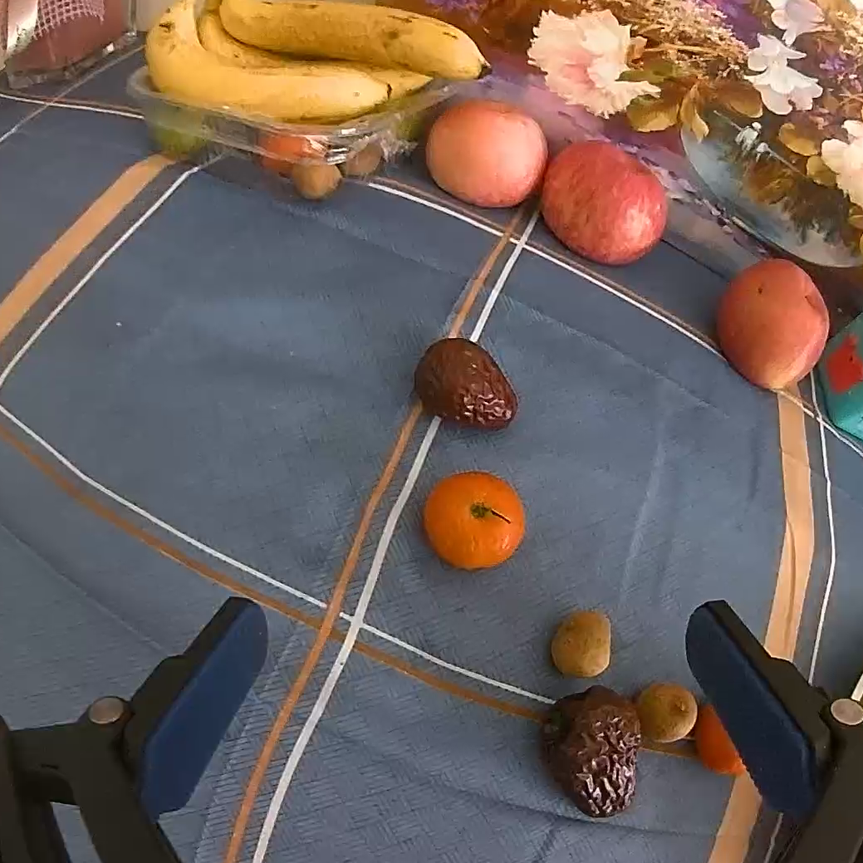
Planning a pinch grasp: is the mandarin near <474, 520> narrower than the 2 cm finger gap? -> No
